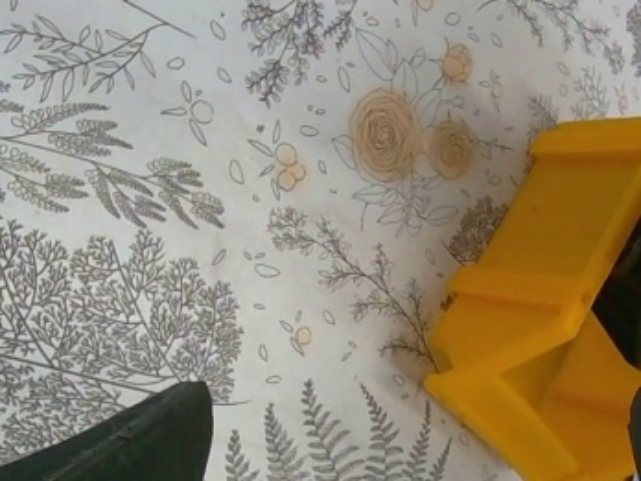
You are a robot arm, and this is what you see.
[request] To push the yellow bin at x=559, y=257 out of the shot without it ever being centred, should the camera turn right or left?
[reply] Left.
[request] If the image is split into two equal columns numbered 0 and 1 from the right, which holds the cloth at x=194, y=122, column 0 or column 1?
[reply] Column 1.
